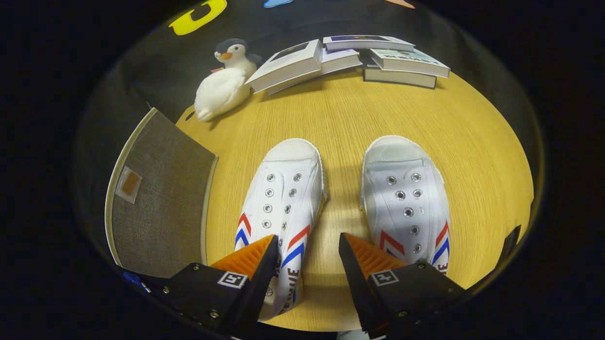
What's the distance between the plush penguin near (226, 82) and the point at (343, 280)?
~48.4 centimetres

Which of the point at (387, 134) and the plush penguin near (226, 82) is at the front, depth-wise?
the point at (387, 134)

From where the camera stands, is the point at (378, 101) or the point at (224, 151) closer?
the point at (378, 101)

